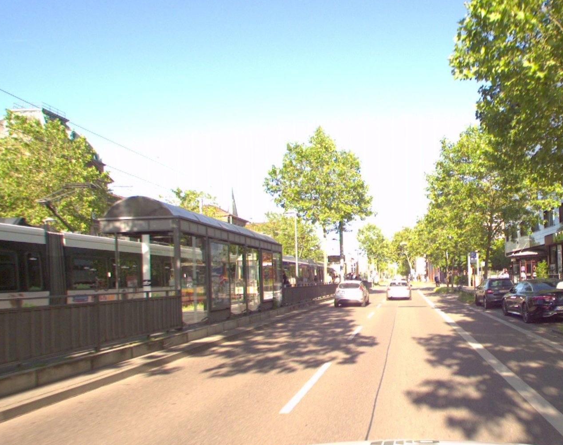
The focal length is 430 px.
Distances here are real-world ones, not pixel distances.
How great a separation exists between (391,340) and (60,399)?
6.65 m

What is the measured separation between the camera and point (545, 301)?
1147 cm

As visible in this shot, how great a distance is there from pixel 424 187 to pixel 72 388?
2240 cm

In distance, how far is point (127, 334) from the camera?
28.4 ft

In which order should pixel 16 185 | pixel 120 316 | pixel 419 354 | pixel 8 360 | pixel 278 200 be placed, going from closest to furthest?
pixel 8 360
pixel 419 354
pixel 120 316
pixel 278 200
pixel 16 185

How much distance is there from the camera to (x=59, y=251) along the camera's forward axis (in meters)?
17.6

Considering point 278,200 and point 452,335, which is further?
point 278,200

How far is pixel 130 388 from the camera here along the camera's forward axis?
673cm

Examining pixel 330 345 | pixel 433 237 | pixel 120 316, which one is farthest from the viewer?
pixel 433 237

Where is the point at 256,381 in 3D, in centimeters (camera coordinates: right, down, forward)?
(-34, 237, 661)

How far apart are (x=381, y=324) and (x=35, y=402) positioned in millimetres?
10034

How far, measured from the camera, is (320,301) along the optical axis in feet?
81.7

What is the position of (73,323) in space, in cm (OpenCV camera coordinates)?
(-303, 157, 755)

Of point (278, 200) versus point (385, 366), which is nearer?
point (385, 366)

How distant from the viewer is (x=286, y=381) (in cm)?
643

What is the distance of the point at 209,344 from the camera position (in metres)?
10.3

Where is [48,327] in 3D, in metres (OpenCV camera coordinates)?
(-3.16, 1.54, 7.14)

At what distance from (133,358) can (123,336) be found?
0.46 meters

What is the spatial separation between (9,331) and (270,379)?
3325mm

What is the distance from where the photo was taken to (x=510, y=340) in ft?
30.1

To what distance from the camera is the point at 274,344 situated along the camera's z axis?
10361 millimetres

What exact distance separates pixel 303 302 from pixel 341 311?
2237 millimetres

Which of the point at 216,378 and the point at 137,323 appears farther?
the point at 137,323
